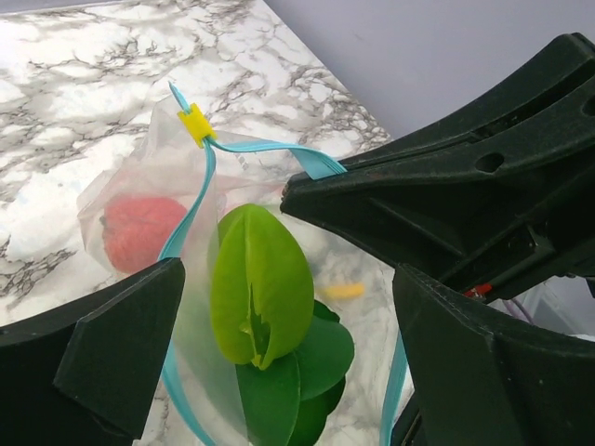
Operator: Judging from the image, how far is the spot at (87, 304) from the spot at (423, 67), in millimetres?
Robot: Approx. 672 mm.
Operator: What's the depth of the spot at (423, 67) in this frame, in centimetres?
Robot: Approx. 63.1 cm.
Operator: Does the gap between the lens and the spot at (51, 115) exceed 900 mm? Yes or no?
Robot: No.
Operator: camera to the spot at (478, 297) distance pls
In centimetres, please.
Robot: Approx. 15.7 cm.
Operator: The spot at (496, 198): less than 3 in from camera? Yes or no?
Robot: No.
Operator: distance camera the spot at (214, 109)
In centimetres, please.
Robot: Approx. 53.9 cm.
